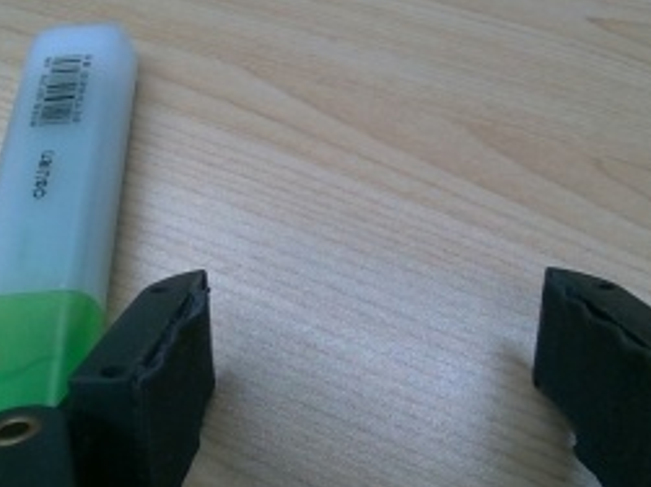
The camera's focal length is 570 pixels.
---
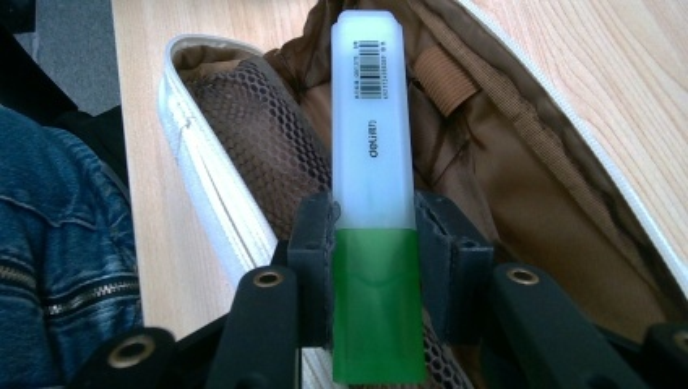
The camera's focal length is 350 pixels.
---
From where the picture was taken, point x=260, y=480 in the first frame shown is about 9.7 cm away.
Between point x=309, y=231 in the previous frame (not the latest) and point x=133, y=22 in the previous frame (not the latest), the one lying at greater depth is point x=133, y=22 in the previous frame (not the latest).
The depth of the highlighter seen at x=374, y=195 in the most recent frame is 9.4 cm.
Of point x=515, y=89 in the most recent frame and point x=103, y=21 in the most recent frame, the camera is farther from point x=103, y=21 in the most recent frame.
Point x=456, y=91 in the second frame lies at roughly 12.7 cm from the camera.
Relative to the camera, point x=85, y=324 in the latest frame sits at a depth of 19.9 cm.
